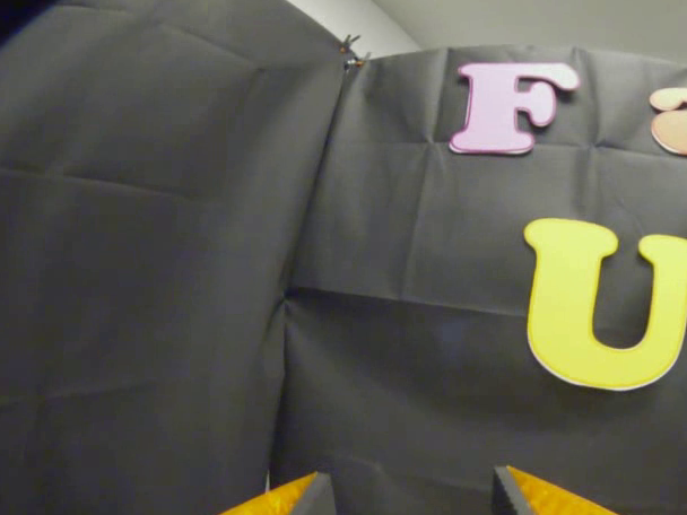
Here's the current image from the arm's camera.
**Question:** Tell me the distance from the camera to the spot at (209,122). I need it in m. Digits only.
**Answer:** 0.668

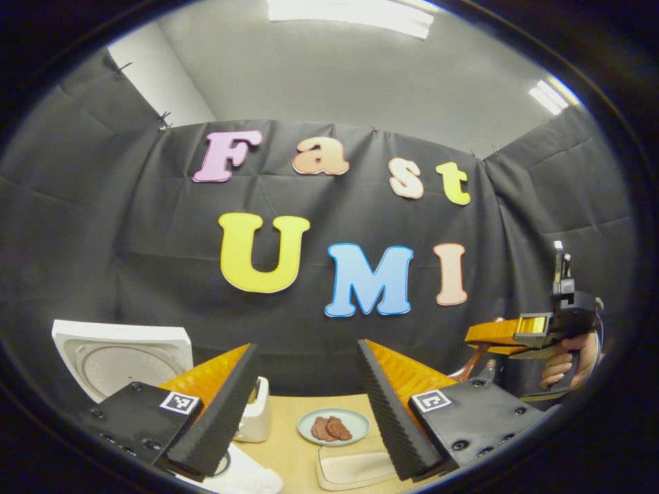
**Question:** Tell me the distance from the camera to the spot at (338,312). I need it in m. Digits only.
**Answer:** 0.818

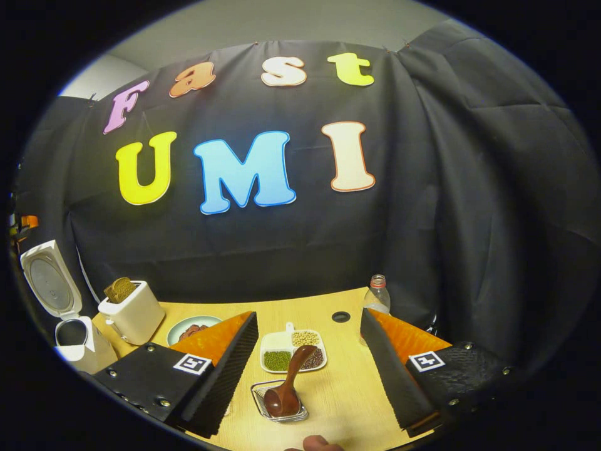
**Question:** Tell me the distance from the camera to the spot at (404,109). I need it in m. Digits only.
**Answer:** 0.626

